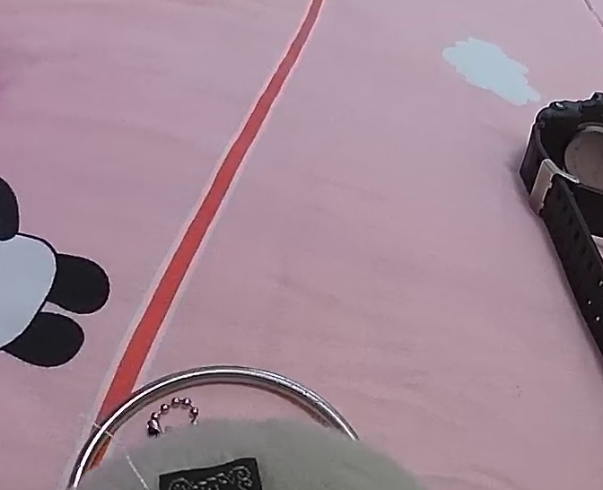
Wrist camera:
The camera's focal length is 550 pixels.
> Which object lies further away from the lens, the spot at pixel (8, 461) or the spot at pixel (111, 24)?
the spot at pixel (111, 24)
> What's the range from the camera to the spot at pixel (223, 276)?
15.7 centimeters
> When you look at this photo, can you tell me which of the two, the spot at pixel (33, 229) or the spot at pixel (559, 75), is positioned farther away from the camera that took it?
the spot at pixel (559, 75)
> Given the spot at pixel (0, 168) and the spot at pixel (602, 167), return the one farther from the camera.
the spot at pixel (602, 167)
> Determine the distance from the spot at pixel (33, 229) to the spot at pixel (8, 461).
7.8 centimeters
> How far is the spot at pixel (0, 168) from the spot at pixel (111, 24)?
12.9 centimeters
